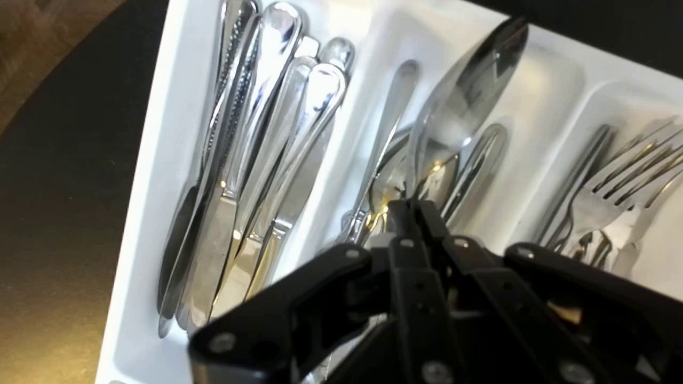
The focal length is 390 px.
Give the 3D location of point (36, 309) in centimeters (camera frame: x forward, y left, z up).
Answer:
(31.7, 24.9, -9.5)

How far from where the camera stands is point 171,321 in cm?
27.8

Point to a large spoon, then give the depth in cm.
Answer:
(465, 101), 17.6 cm

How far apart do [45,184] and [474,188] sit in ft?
0.977

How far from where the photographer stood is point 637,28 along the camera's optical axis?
0.196 m

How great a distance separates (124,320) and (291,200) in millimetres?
128

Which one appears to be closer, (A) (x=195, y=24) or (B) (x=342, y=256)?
(B) (x=342, y=256)

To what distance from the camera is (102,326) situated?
0.307 metres

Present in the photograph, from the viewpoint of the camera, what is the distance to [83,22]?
107.5 cm

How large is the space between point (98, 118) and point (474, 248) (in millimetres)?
258

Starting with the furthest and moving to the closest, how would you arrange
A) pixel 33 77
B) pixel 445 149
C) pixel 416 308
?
1. pixel 33 77
2. pixel 445 149
3. pixel 416 308

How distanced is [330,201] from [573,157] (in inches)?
5.30

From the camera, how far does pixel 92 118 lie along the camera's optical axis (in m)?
0.265

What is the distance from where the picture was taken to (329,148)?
22.0 cm

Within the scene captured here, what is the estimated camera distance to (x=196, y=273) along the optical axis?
26.3 centimetres

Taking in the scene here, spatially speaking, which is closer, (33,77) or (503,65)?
(503,65)

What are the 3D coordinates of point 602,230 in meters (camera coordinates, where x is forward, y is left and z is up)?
(0.216, -0.142, -0.021)

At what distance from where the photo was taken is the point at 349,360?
0.273 ft
